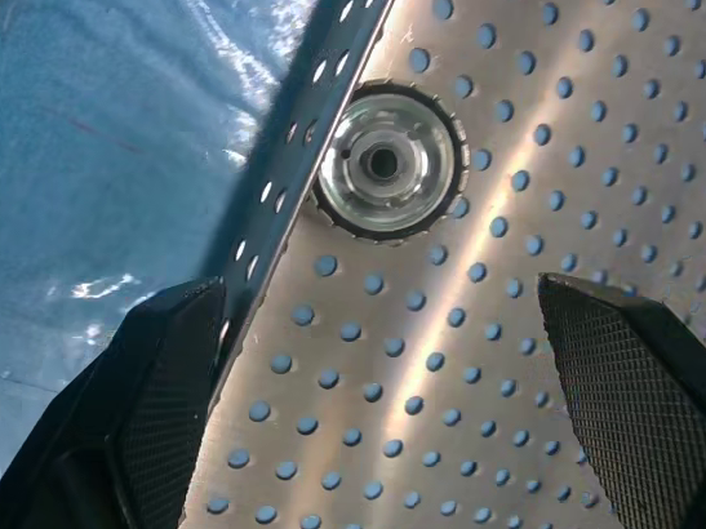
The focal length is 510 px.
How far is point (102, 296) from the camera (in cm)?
18.2
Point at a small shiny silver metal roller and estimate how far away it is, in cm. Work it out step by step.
Pixel: (383, 160)
Edge pixels: (360, 236), (429, 97)
Size in the image = √((429 - 360)² + (236 - 97)²) = 155 px
Actual size ≈ 5.9 cm
Depth = focal length × actual size / size in the image = 510 × 5.9 / 155 = 19.4 cm
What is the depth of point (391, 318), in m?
0.207
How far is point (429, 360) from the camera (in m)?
0.217
